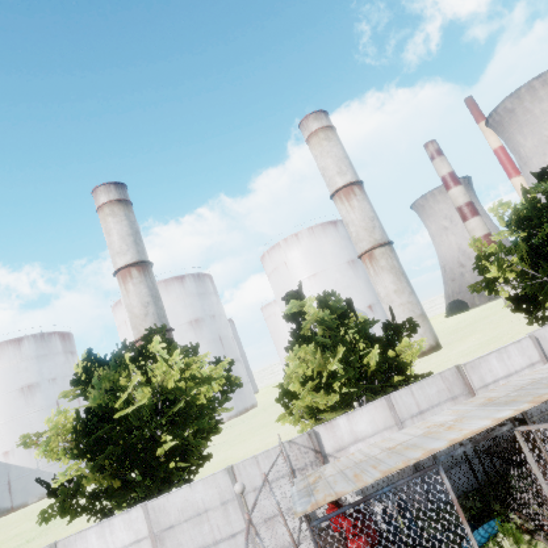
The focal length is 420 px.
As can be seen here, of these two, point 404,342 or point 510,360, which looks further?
point 404,342

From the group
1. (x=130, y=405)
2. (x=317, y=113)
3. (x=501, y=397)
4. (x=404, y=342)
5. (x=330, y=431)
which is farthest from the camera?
(x=317, y=113)

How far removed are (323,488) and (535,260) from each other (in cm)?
1576

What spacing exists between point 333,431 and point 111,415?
9036 mm

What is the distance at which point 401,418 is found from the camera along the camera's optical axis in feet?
48.8

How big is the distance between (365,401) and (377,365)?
6.01 ft

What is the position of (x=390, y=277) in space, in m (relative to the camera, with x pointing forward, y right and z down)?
(62.03, 17.34, 0.37)

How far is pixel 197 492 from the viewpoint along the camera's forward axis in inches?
557

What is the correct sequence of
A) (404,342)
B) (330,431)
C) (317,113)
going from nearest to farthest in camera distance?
(330,431) < (404,342) < (317,113)

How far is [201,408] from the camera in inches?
745

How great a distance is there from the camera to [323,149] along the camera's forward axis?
66925 millimetres

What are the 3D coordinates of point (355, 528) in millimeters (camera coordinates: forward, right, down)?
(9388, 1752, 5396)

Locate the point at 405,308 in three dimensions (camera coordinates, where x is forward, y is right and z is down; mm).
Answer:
(61050, 19078, 4728)

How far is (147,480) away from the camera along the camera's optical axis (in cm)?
1742

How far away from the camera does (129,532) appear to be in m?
14.0

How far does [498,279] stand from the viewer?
68.6 feet

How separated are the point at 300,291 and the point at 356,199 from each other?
49085 mm

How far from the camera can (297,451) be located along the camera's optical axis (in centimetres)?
1446

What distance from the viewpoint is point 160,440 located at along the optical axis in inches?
699

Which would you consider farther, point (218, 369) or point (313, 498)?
point (218, 369)

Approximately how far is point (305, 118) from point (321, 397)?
61.0 meters

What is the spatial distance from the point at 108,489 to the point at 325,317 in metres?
10.6

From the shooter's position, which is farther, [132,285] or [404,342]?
[132,285]
